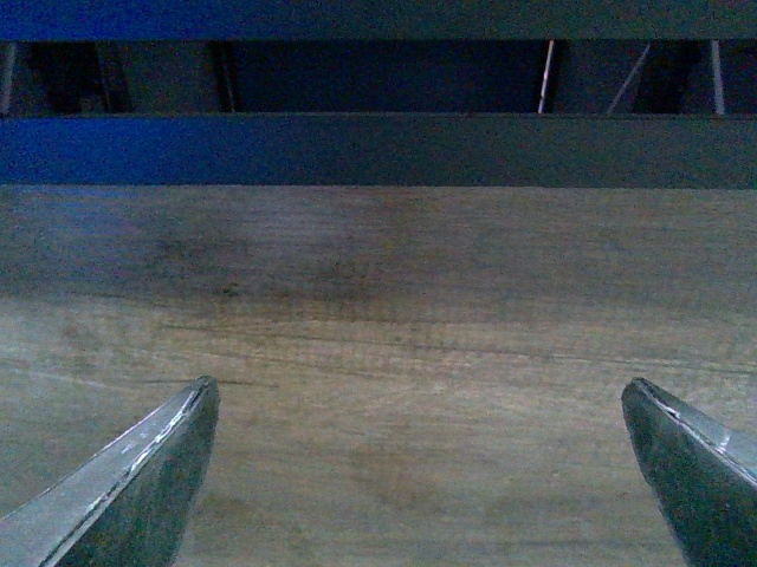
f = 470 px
Report fingertip-to-wood-grain board near (379,295) range.
The wood-grain board near (379,295) lies roughly 15.2 centimetres from the fingertips.

